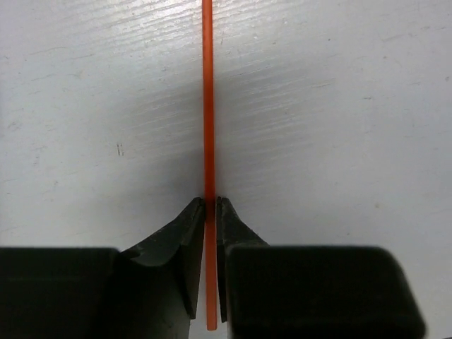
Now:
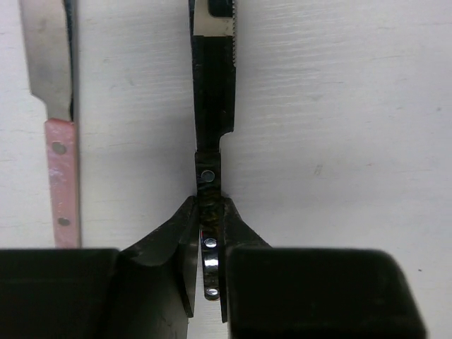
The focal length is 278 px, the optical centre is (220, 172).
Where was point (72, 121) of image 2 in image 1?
out of view
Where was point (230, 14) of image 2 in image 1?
moved
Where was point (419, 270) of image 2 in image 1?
hidden
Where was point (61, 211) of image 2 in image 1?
out of view
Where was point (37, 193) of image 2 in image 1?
out of view
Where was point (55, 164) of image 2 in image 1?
out of view
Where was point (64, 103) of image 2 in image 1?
out of view
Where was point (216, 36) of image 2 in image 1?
moved
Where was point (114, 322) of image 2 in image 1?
on the gripper
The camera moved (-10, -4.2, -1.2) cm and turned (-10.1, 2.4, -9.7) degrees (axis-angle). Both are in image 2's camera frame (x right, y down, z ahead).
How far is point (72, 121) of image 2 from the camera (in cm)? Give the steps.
Match in image 1: out of view, so can't triangulate
Estimated depth ≈ 12.0 cm
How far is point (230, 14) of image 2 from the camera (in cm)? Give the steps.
Match in image 1: it moved, so can't triangulate
Estimated depth ≈ 9.4 cm
